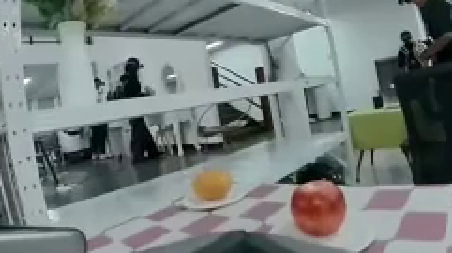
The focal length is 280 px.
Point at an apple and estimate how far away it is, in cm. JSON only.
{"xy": [316, 205], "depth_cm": 36.3}
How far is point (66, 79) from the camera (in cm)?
67.2
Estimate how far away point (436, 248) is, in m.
0.28
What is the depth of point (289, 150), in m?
1.72
